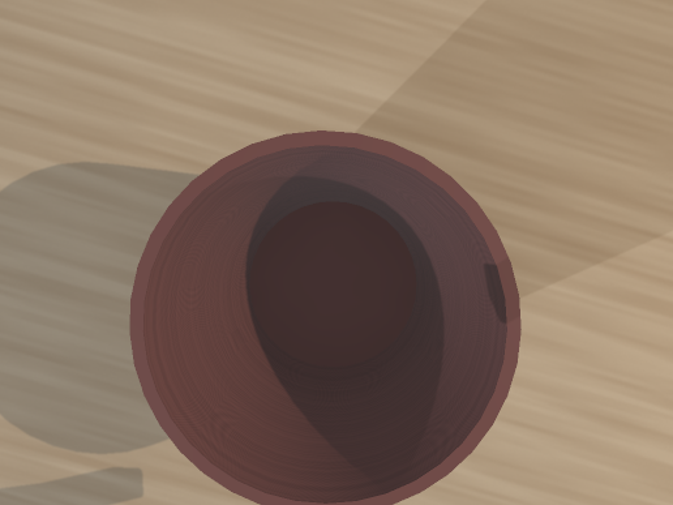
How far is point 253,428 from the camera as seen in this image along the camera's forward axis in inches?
6.87

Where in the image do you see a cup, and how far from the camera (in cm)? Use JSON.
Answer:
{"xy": [325, 322], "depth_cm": 22.3}

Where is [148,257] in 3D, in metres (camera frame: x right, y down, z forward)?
(-0.040, 0.001, 0.149)

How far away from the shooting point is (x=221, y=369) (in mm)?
184

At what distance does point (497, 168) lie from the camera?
0.726ft

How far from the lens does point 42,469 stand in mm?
234

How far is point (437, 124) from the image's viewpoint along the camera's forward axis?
22.1cm

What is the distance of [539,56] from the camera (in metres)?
0.218

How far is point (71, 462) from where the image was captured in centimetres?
23.3

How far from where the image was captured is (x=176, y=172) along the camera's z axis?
22.4cm
